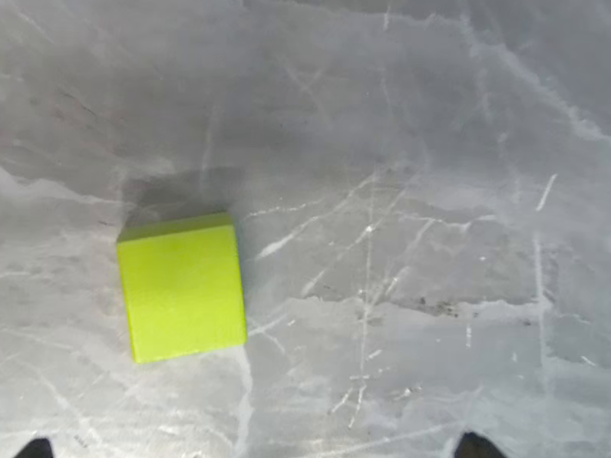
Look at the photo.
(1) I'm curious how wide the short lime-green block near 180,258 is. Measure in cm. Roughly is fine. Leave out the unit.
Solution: 3
